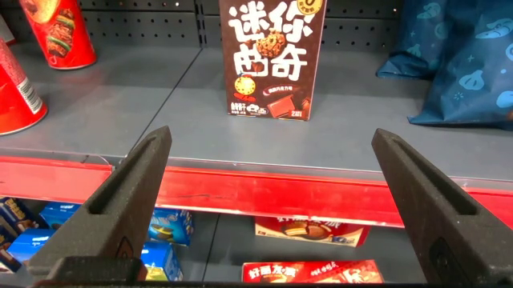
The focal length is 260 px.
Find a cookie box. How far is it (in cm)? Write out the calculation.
Position in the image: (271, 55)
Edge pixels: (224, 60), (317, 60)
Apparent span = 317 - 224 = 93 px
Physical span ~ 9.0 cm
Depth = focal length * physical span / apparent span = 260 * 9.0 / 93 = 25.2 cm
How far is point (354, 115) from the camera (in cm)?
30.7
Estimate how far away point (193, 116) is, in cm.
30.3
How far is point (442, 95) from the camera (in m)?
0.278
